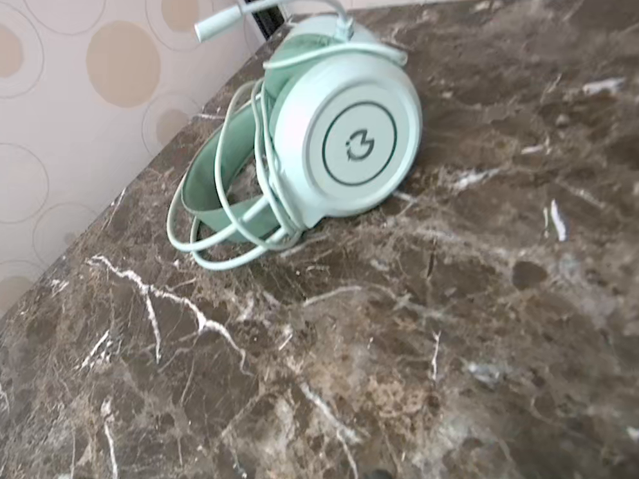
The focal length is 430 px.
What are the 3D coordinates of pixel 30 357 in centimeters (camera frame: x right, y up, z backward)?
(-31.3, -12.0, -41.4)

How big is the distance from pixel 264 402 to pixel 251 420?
0.013 meters

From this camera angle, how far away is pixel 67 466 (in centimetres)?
30.0

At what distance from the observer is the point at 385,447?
0.735ft

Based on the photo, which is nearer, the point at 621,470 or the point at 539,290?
the point at 621,470

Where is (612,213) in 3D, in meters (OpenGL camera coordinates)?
(0.143, 0.012, -0.254)

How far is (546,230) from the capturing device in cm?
26.3

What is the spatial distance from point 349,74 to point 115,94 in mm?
444

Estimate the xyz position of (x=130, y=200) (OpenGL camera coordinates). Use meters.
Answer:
(-0.247, 0.048, -0.528)

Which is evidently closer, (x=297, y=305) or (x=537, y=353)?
(x=537, y=353)

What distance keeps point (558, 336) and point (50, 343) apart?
1.450ft

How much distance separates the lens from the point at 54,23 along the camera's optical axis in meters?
0.501

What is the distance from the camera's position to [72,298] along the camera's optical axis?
44.8 centimetres

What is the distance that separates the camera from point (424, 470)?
0.212 metres

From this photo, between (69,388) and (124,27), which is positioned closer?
(69,388)

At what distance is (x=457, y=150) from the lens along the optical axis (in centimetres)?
32.9

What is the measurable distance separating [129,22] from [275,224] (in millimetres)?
430

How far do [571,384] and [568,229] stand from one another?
0.267ft

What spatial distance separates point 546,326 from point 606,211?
0.069 metres

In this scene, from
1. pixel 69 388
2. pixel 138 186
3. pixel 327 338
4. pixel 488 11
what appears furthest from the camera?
pixel 138 186

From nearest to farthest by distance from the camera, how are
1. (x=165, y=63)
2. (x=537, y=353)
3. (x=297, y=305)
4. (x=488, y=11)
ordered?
1. (x=537, y=353)
2. (x=297, y=305)
3. (x=488, y=11)
4. (x=165, y=63)

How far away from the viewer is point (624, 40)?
0.325 metres

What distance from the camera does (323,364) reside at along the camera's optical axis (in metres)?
0.267
